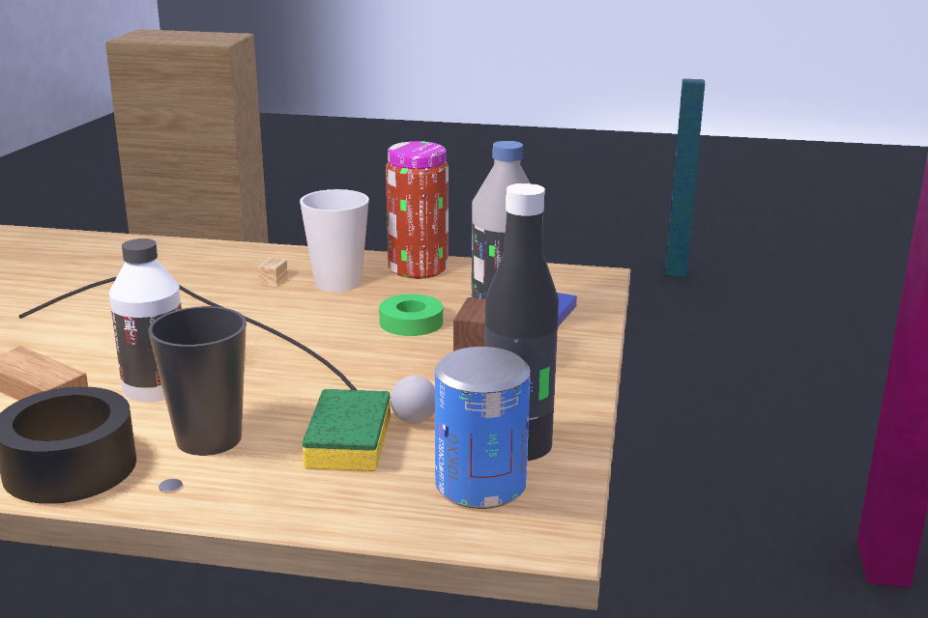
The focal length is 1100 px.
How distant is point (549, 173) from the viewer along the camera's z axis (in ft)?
15.73

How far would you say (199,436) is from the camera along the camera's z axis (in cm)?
92.6

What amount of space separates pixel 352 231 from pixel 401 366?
210mm

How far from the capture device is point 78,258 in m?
1.35

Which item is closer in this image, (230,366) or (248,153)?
(230,366)

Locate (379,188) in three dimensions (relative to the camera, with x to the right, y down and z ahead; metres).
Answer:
(-0.352, -0.500, 4.578)

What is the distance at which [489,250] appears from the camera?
3.649 ft

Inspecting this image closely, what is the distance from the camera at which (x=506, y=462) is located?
0.85m

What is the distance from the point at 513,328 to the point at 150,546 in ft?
1.08

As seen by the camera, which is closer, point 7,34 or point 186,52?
point 186,52

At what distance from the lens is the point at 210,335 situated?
0.96m

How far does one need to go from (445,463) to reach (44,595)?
5.255 feet

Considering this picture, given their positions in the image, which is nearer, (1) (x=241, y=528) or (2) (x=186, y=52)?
(1) (x=241, y=528)

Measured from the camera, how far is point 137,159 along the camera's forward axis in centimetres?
349.1

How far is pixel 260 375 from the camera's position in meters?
1.07

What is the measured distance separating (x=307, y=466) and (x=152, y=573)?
57.84 inches

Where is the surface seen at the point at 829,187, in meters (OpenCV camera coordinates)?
(1.539, -0.510, 4.631)
